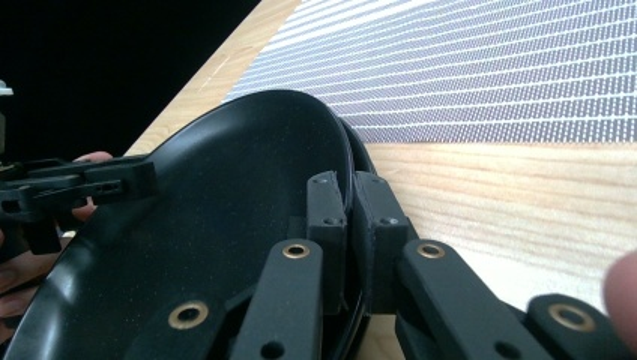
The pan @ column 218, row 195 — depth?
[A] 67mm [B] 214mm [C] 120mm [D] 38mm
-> B
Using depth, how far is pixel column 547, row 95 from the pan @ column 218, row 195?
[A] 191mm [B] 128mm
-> A
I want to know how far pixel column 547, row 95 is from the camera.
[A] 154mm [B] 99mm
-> A
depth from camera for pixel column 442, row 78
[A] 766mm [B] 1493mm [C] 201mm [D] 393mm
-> C
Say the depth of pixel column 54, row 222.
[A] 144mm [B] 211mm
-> B
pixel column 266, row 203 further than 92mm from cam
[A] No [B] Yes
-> B
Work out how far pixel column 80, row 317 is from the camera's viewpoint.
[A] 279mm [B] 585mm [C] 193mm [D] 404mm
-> C
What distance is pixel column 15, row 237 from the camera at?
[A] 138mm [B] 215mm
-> B
